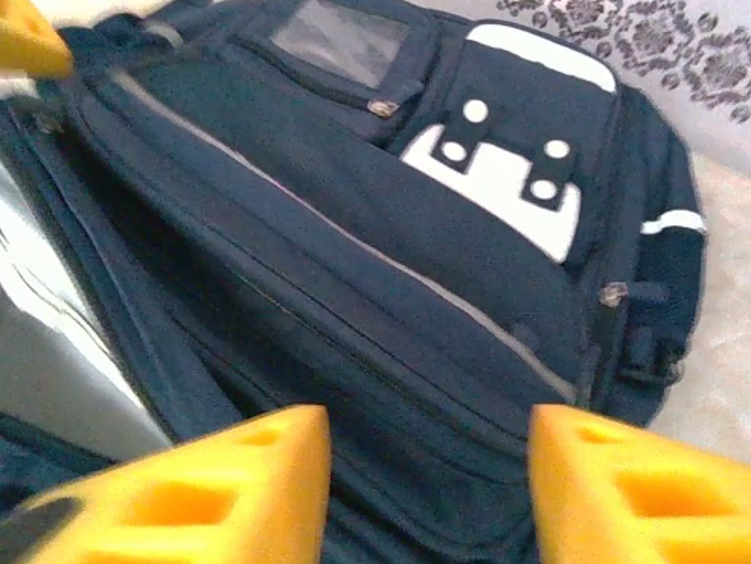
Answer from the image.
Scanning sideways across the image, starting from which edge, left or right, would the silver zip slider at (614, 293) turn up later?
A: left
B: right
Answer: A
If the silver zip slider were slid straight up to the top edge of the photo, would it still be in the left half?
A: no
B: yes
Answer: A
